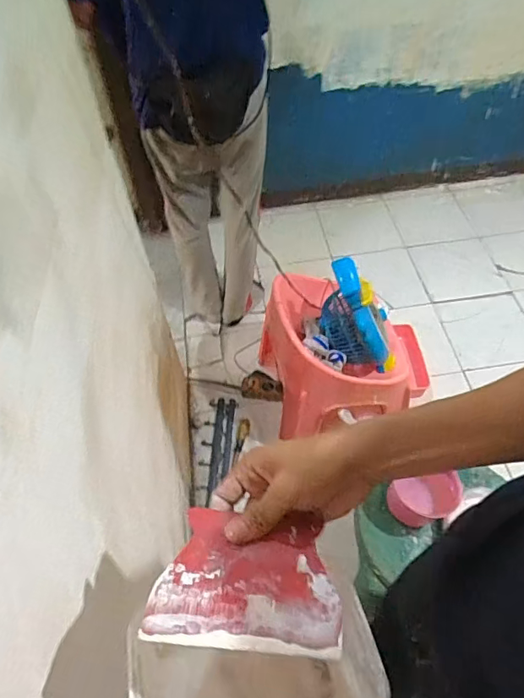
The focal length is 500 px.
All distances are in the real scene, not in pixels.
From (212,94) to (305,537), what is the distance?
1267mm

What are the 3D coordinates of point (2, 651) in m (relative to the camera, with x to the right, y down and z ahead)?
(-0.171, 0.200, 0.329)

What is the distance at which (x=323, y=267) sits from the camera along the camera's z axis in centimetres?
200.4

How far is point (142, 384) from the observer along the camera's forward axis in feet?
3.094

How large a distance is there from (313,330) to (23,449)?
0.998 metres

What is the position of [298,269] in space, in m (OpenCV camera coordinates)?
(0.147, -0.317, 1.990)

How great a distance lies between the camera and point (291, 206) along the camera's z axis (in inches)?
88.01

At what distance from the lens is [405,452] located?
392 millimetres

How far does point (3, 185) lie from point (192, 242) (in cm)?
122.9

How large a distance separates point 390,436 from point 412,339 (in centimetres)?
138.3

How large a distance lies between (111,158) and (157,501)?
0.619 meters

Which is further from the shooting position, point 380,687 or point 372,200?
point 372,200

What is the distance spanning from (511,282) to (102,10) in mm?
1624

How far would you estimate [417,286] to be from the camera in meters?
1.872

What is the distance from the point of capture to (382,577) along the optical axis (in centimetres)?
105.2

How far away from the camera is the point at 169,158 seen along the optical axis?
135.7 cm

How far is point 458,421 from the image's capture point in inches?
15.49

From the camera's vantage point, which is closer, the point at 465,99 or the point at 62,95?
the point at 62,95

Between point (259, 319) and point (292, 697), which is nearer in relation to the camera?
point (292, 697)

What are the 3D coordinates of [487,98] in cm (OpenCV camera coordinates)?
(89.2, -99.3, 196.7)

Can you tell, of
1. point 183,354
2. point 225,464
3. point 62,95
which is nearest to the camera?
point 62,95

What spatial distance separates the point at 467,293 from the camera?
1873 mm

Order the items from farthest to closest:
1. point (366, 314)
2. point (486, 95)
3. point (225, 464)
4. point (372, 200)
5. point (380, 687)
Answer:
point (372, 200) → point (486, 95) → point (225, 464) → point (366, 314) → point (380, 687)
